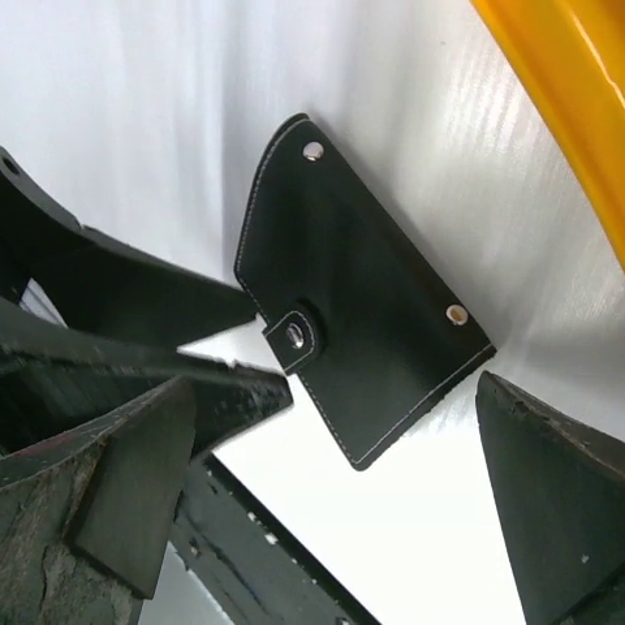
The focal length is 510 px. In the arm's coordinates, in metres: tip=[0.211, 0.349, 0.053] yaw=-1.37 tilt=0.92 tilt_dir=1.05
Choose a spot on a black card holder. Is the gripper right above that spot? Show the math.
Black card holder: pixel (378, 339)
Going straight down, the gripper lands at: (390, 363)
Offset right in the picture ≈ -0.006 m
Offset up in the picture ≈ 0.007 m
Picture right, in the arm's axes = (cos(yaw), sin(yaw)) = (cos(-1.37), sin(-1.37)) = (0.199, -0.980)
Picture up, in the arm's axes = (-sin(yaw), cos(yaw)) = (0.980, 0.199)
Move = offset right × picture right + offset up × picture up = -0.006 × (0.199, -0.980) + 0.007 × (0.980, 0.199) = (0.006, 0.007) m
Target = tip + move = (0.211, 0.349) + (0.006, 0.007) = (0.217, 0.356) m
Length of the move = √(0.006² + 0.007²) = 0.009 m
Lined up (within 0.02 m)? 0.009 < 0.02, so yes
